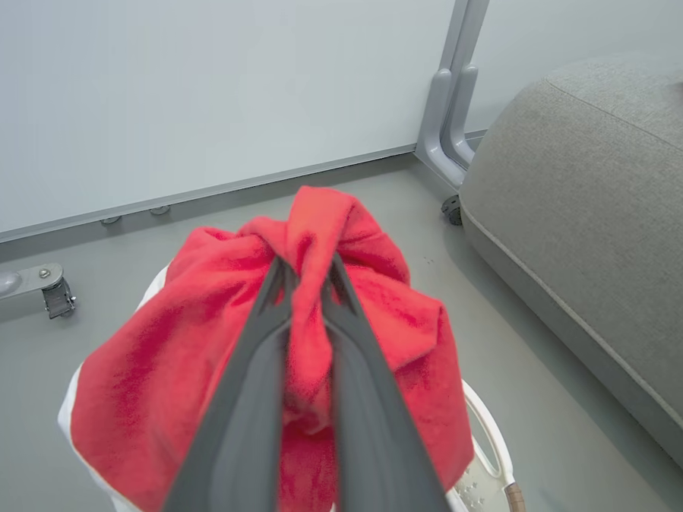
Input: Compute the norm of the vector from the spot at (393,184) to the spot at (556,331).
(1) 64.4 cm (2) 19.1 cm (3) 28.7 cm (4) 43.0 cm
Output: 4
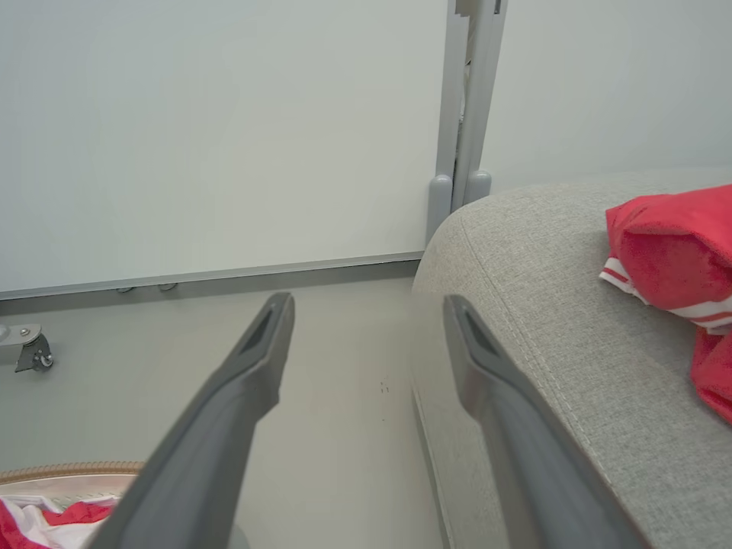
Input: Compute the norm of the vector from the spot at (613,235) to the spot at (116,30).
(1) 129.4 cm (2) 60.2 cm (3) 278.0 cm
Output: 2
